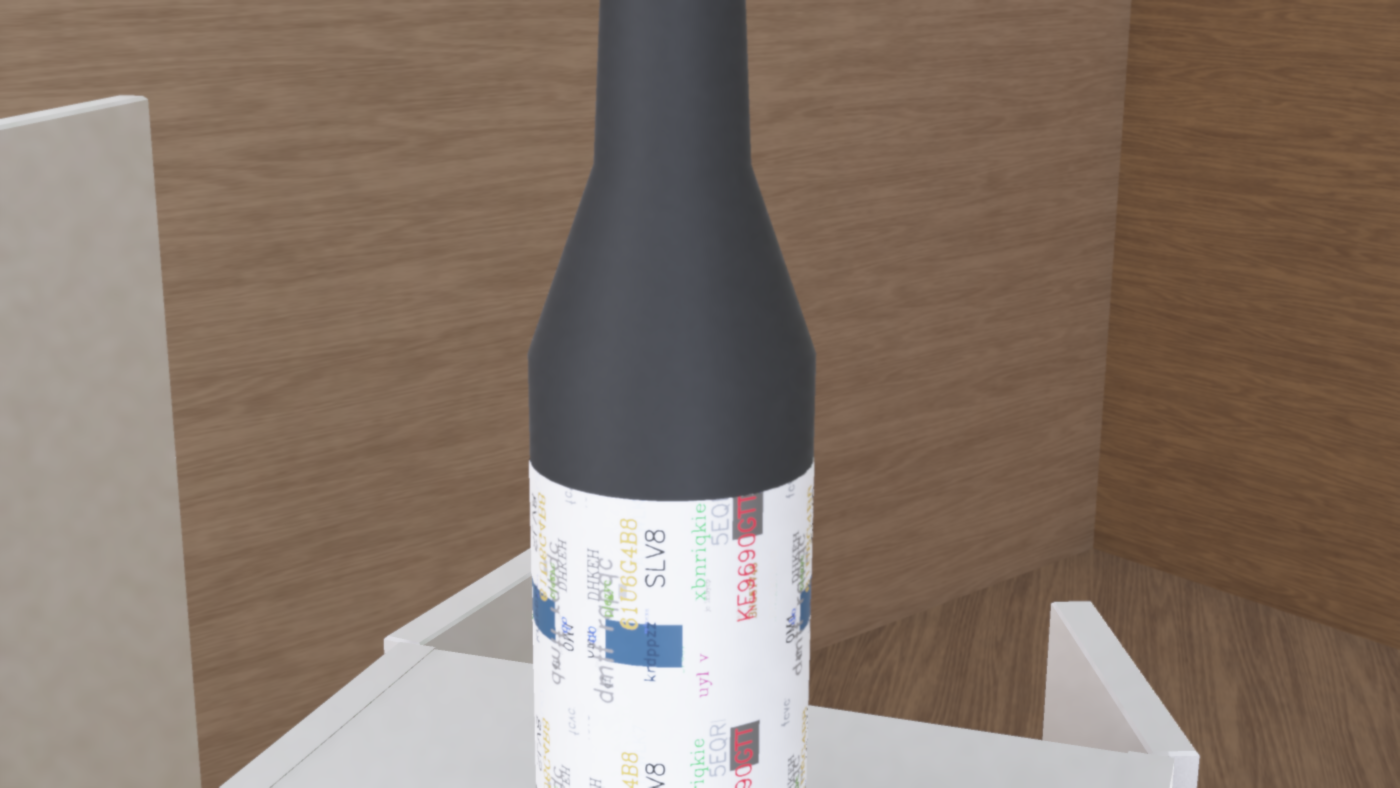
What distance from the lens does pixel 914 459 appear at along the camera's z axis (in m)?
3.870

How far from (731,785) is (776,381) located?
86 mm

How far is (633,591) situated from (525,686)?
0.627ft

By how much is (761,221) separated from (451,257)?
265.4 cm

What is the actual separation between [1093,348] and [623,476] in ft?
13.097

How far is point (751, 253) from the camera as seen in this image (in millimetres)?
349

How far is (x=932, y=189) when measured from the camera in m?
3.724

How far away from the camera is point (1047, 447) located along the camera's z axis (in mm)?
4182

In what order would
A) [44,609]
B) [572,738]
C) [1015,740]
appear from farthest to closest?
[44,609], [1015,740], [572,738]

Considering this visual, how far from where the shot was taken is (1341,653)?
3788 millimetres

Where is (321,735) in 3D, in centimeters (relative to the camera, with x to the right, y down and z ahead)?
(-10.7, 9.6, 50.0)

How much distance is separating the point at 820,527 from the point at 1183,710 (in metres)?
0.813

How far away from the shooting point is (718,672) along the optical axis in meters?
0.358

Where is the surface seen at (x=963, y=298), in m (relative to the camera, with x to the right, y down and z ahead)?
(0.575, -0.208, 3.865)

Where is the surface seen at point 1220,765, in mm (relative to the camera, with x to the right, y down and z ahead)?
(968, 691, 3294)

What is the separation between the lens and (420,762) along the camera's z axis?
1.594 ft

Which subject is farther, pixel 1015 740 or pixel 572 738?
pixel 1015 740

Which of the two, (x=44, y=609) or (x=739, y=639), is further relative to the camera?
(x=44, y=609)

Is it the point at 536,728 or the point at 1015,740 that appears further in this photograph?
the point at 1015,740

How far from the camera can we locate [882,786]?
474mm

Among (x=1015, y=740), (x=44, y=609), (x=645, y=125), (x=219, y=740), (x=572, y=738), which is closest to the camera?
(x=645, y=125)

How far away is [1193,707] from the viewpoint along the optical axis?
3530 millimetres

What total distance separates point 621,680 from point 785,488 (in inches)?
2.01
